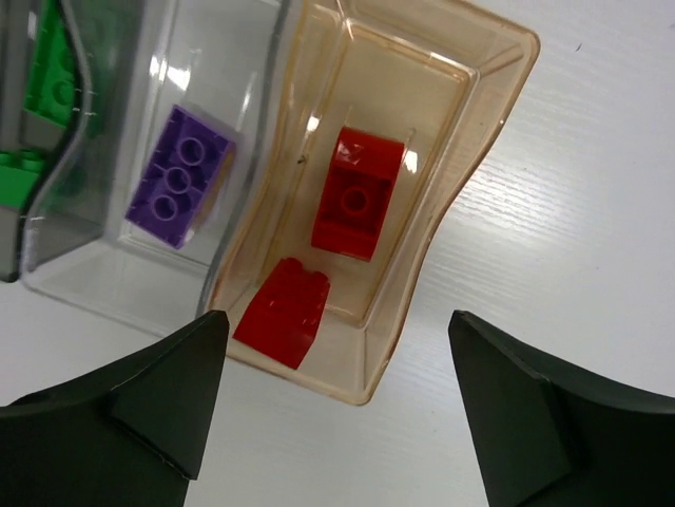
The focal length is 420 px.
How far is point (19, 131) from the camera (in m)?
0.221
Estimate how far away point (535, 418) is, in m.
0.085
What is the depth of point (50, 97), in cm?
20.3
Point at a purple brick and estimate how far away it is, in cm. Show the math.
Position in the image: (179, 179)
Edges: (156, 235), (206, 125)
Size in the image = sqrt((206 - 156)^2 + (235 - 125)^2) = 121 px
True size ≈ 6.1 cm
Depth = focal length * true size / size in the image = 420 * 6.1 / 121 = 21.2 cm
